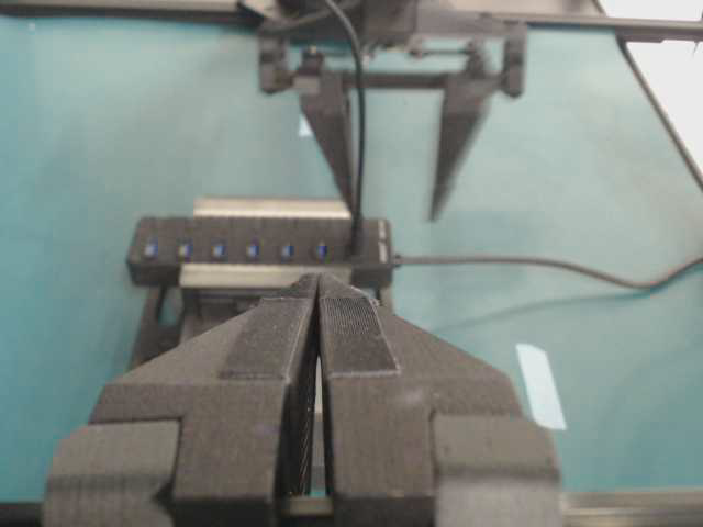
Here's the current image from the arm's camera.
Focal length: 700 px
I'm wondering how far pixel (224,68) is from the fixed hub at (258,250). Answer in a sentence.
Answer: The straight-line distance between the fixed hub at (258,250) and pixel (224,68) is 319 millimetres.
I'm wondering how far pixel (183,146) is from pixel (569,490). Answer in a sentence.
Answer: The straight-line distance between pixel (569,490) and pixel (183,146) is 402 millimetres.
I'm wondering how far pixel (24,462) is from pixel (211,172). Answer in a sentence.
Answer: The straight-line distance between pixel (211,172) and pixel (24,462) is 271 millimetres.
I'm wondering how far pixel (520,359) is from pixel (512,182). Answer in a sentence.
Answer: The straight-line distance between pixel (512,182) and pixel (520,359) is 183 millimetres.
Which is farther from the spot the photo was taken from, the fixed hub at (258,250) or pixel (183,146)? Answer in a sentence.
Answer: Of the fixed hub at (258,250) and pixel (183,146), the more distant from the viewpoint is pixel (183,146).
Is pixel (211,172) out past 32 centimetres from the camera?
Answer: Yes.
